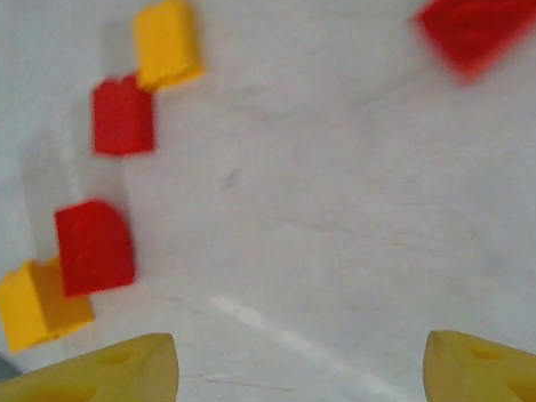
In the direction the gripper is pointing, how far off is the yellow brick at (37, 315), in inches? 4.4 in
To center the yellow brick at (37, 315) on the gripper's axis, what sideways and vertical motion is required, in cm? 13.6 cm to the left, then 9.2 cm down
